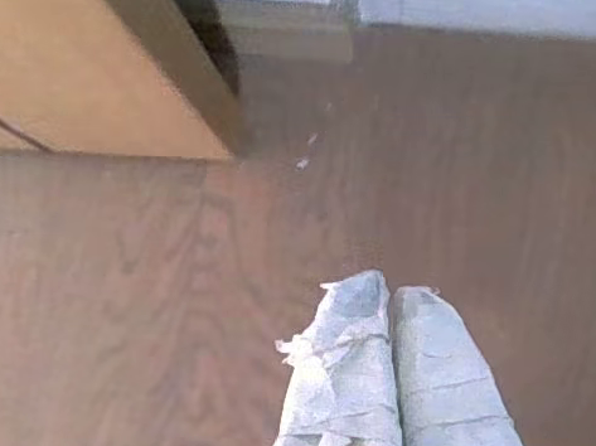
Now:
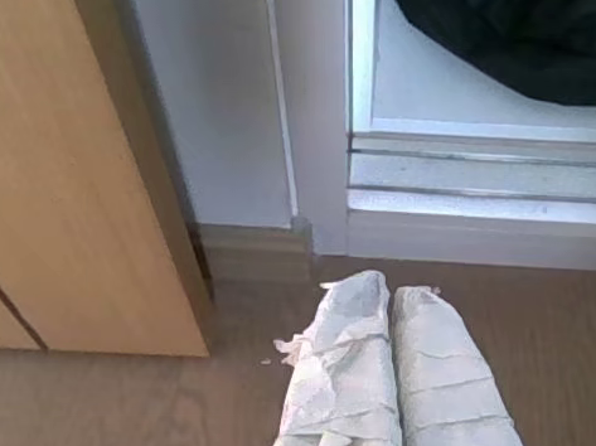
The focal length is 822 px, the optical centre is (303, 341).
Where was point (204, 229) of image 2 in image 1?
[222, 4]
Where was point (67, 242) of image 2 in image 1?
[48, 78]
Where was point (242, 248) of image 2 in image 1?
[269, 27]
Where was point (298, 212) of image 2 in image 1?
out of view
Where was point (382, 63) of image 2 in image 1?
out of view
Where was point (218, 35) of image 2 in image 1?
out of view
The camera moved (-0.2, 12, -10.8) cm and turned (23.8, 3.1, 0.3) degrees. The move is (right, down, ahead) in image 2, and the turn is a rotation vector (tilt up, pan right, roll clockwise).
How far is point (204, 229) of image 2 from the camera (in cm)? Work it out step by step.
In image 1: (222, 4)
Lens distortion: small
Without the rotation = (222, 4) rotated by (-23.8, -3.1, -0.3) degrees = (183, 362)
Disparity in y = 362 - 229 = 133 px
Pixels from centre = 362 - 341 = 21 px
Depth = (focal length * move down - pixels from centre * move ahead) / disparity = (822 * 12 - 21 * (-10.8)) / 133 = (9864 - (-226.8)) / 133 = 10090.8 / 133 = 75.9 cm
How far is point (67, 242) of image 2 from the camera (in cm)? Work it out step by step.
In image 1: (48, 78)
Lens distortion: small
Without the rotation = (48, 78) rotated by (-23.8, -3.1, -0.3) degrees = (9, 428)
Disparity in y = 428 - 242 = 186 px
Pixels from centre = 428 - 341 = 87 px
Depth = (focal length * move down - pixels from centre * move ahead) / disparity = (822 * 12 - 87 * (-10.8)) / 186 = (9864 - (-939.6)) / 186 = 10803.6 / 186 = 58.1 cm
